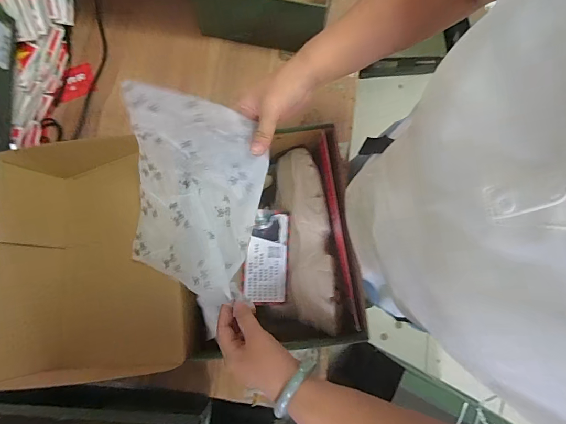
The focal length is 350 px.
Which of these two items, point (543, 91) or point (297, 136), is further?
point (297, 136)

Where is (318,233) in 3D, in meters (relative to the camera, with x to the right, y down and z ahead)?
(0.053, 0.033, 0.526)

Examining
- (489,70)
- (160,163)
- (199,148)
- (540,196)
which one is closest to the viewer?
(540,196)

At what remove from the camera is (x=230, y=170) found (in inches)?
17.89

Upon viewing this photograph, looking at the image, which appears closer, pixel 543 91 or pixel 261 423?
pixel 543 91

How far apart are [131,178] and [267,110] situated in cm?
39.7

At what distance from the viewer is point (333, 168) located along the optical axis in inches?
22.40

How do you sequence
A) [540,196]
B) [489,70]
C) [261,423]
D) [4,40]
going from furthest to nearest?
[261,423] > [4,40] > [489,70] > [540,196]

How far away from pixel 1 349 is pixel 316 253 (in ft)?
1.556

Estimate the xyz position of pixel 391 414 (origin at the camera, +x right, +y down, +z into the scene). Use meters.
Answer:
(0.106, 0.199, 0.345)

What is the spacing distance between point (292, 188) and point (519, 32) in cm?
40.5

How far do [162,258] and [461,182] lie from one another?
39.8 cm

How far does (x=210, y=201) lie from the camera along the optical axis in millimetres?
497

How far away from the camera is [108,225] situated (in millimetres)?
665

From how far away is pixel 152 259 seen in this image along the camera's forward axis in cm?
50.7

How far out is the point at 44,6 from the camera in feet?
2.149

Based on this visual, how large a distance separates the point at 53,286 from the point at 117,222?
0.155 meters

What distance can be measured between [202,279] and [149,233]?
0.129 m

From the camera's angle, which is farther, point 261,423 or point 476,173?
point 261,423

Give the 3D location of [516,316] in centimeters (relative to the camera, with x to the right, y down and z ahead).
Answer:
(13.2, 6.0, 20.2)

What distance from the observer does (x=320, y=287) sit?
1.655 feet

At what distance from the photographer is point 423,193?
0.889 ft

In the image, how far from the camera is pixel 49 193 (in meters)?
0.596
